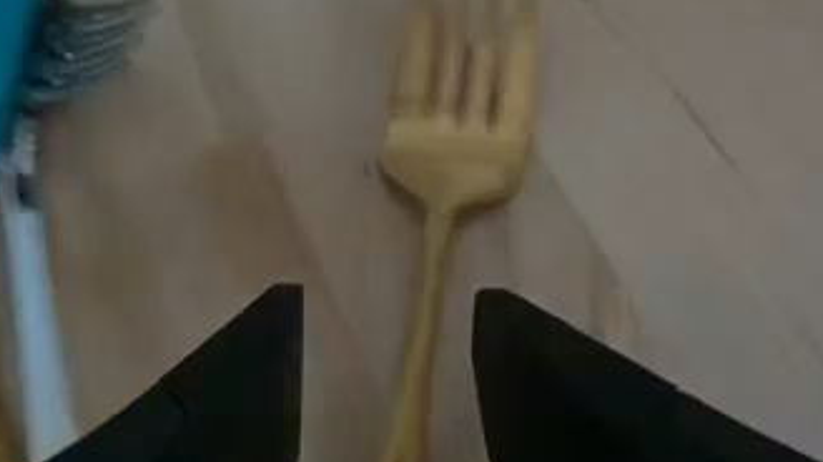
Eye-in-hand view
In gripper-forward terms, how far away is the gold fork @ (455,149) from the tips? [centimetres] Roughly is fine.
Roughly 5 cm
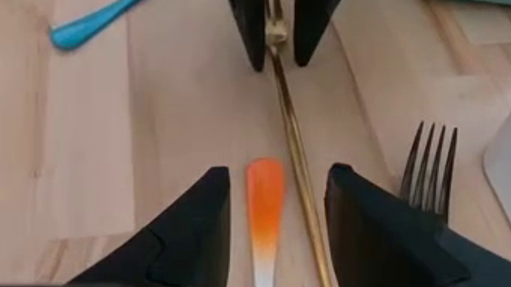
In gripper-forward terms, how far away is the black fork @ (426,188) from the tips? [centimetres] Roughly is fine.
Roughly 13 cm
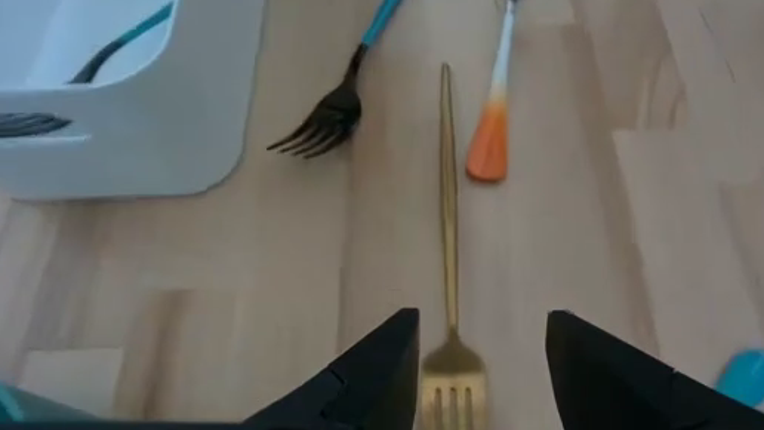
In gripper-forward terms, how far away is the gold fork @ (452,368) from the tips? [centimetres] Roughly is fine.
Roughly 8 cm
